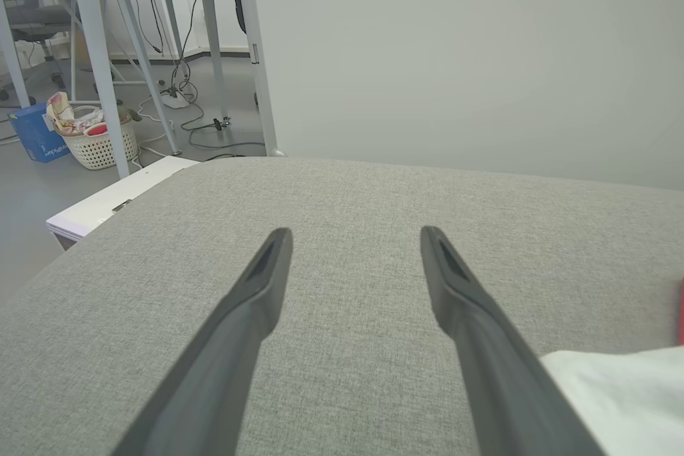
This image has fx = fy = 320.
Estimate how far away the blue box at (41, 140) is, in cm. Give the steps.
True span ≈ 19.9 cm
Edge pixels: (25, 108), (51, 159)
Span in pixels = √((51 − 25)² + (159 − 108)²) = 57 px
Depth = focal length × true span / span in pixels = 320 × 19.9 / 57 = 111.7 cm
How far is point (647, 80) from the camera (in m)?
0.46
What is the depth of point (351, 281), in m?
0.23
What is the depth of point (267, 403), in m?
0.17
